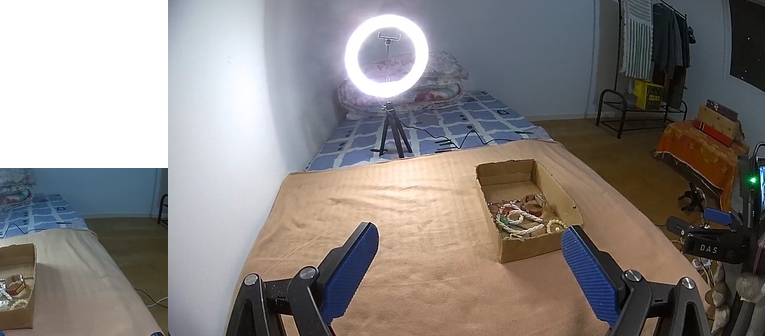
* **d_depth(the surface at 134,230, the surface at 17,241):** 104.7 centimeters
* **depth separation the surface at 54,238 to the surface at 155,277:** 34.9 centimeters
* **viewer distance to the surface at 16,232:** 76.0 centimeters
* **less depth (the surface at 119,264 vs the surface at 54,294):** the surface at 54,294
